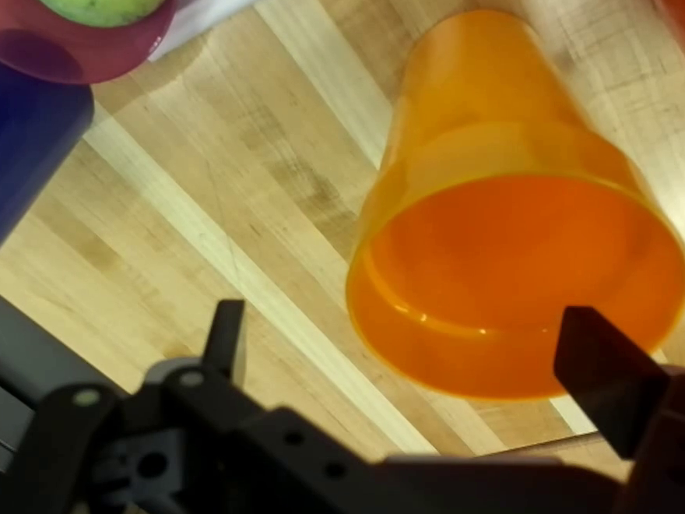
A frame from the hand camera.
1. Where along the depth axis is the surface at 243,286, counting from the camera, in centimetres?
38.8 centimetres.
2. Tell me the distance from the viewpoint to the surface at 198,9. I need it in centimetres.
25.7 centimetres.
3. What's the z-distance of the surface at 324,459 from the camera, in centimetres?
8.5 centimetres.
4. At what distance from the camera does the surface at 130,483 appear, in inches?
4.2 inches.
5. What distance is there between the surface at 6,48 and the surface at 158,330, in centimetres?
24.1 centimetres.
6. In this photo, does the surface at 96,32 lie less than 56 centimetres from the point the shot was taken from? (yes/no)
Yes.
